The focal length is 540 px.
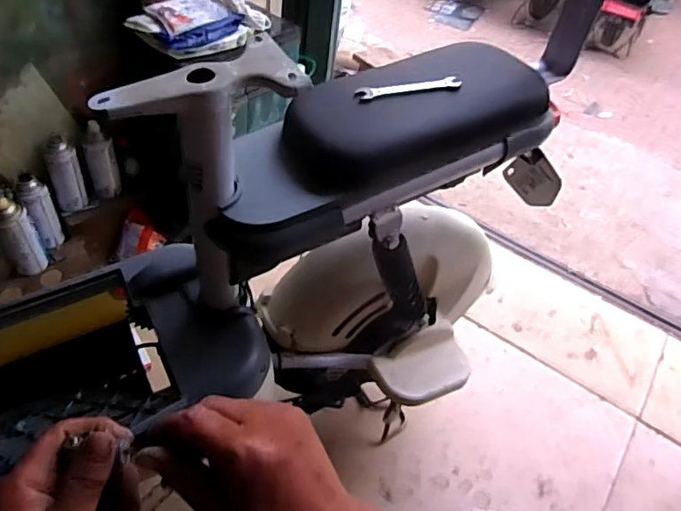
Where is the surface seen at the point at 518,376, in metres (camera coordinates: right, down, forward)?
(0.369, 0.252, 1.161)

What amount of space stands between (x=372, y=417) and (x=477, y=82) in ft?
2.151

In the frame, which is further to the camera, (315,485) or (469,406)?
(469,406)

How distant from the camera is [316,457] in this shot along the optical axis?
35.7cm

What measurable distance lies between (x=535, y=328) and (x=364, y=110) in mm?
855

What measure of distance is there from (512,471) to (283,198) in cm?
72.4

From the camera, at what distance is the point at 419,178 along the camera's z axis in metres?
0.615

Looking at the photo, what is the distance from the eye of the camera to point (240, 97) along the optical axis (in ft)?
3.491

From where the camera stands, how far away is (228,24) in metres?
0.985

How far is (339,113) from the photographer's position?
583 millimetres

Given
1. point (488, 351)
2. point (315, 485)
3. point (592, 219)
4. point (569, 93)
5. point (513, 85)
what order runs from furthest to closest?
point (569, 93), point (592, 219), point (488, 351), point (513, 85), point (315, 485)

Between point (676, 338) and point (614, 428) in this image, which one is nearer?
point (614, 428)

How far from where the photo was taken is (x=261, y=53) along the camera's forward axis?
506mm

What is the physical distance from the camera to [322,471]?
36.0 cm

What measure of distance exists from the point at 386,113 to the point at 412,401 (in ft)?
1.373

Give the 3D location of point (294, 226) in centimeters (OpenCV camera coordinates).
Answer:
(-5.0, -3.1, 58.1)

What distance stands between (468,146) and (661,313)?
3.249 ft

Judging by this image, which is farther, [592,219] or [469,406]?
[592,219]

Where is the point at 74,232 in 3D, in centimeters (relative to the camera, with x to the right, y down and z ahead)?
(-55.6, -4.8, 109.5)

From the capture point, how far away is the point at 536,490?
99.5 centimetres

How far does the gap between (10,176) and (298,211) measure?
719 mm

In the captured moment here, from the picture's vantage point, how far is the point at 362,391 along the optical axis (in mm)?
1063

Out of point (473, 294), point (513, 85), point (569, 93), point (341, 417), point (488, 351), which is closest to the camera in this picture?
point (513, 85)
